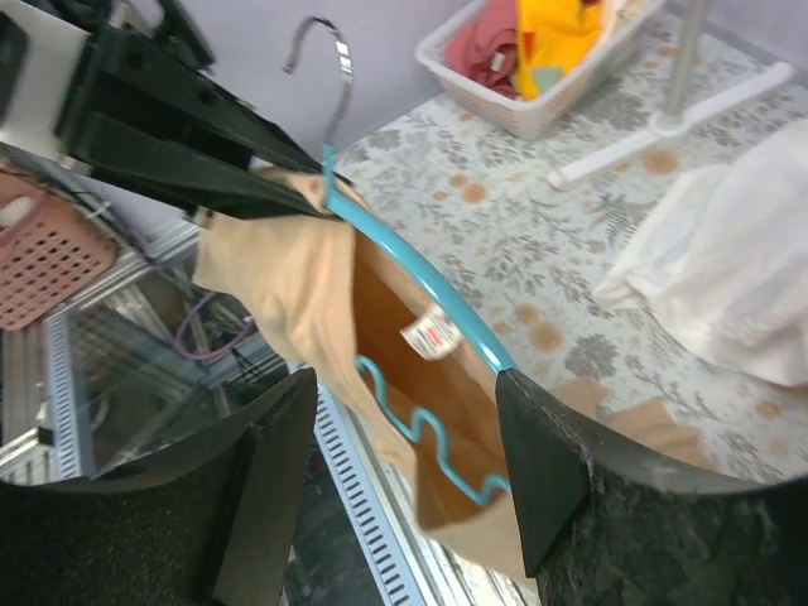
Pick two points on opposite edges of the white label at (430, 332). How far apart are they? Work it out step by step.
Real span ~ 2.4 cm
Opposite edges: (419, 318), (447, 354)
Apparent span = sqrt((447 - 419)**2 + (354 - 318)**2) = 46 px
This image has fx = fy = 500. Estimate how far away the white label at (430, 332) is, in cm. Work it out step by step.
Depth = focal length * real span / apparent span = 500 * 2.4 / 46 = 26.1 cm
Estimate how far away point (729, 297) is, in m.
0.555
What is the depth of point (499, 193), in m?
0.745
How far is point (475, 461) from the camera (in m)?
0.244
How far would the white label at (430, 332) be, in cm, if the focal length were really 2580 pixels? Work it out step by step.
Depth = focal length * real span / apparent span = 2580 * 2.4 / 46 = 134.6 cm
